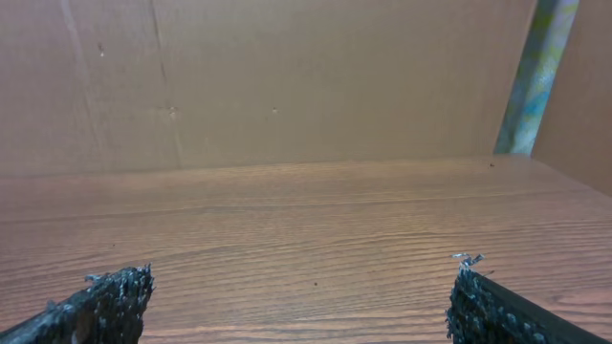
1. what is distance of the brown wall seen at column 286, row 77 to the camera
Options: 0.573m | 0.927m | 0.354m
0.573m
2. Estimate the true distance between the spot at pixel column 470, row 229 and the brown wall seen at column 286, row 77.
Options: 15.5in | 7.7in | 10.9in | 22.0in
15.5in
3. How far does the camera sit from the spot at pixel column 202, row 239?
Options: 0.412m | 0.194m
0.412m
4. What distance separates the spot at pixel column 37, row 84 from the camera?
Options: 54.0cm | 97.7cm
54.0cm
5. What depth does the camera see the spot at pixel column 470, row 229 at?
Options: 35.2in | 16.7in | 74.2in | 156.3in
16.7in
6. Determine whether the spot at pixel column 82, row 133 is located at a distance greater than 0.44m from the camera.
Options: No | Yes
Yes
